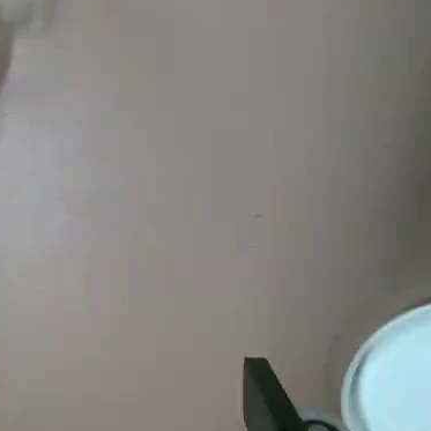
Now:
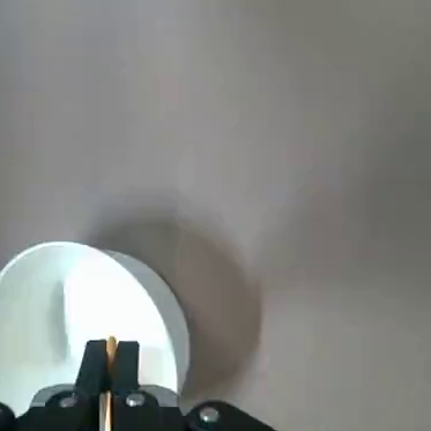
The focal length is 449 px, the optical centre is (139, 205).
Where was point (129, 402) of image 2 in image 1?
on the gripper
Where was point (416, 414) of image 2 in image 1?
[72, 134]
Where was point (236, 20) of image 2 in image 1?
out of view
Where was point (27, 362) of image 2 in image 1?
out of view
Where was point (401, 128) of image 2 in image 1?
out of view
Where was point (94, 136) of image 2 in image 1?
out of view
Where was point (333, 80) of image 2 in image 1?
out of view
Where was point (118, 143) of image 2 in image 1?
out of view
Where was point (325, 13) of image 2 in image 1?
out of view
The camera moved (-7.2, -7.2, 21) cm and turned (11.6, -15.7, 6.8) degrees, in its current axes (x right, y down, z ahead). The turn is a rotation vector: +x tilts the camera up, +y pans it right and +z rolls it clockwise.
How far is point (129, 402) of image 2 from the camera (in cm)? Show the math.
Match in image 1: it moves with the camera, so can't triangulate
Estimated depth ≈ 10.9 cm
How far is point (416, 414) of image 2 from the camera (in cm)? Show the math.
Match in image 1: (72, 134)
Lens distortion: small
Corrected for the turn = (72, 134) rotated by (-11.6, 15.7, -6.8) degrees = (194, 227)
Disparity in x = 194 - 416 = -222 px
Pixels from centre = 194 - 139 = 55 px
Depth = (focal length × move right - pixels from centre × move ahead) / disparity = (449 × (-7.2) - 55 × 21) / (-222) = (-3232.8 - 1155) / (-222) = -4387.8 / (-222) = 19.8 cm
